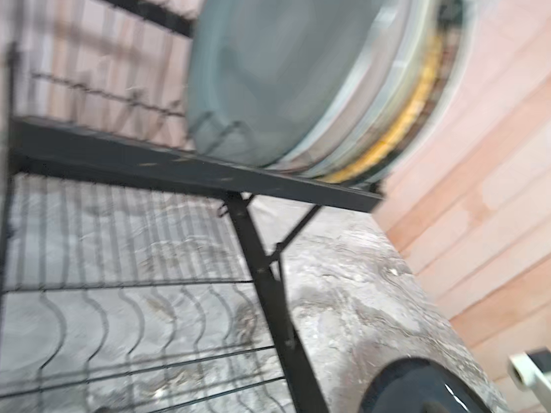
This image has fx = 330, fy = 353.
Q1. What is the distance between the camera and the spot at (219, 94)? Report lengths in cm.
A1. Roughly 30 centimeters

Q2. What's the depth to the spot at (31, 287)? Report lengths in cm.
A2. Roughly 33 centimeters

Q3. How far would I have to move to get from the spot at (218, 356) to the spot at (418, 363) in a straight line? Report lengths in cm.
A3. Roughly 26 centimeters

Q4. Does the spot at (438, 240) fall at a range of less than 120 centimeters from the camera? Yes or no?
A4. Yes

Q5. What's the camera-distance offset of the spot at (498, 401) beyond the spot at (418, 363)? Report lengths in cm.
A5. Roughly 19 centimeters

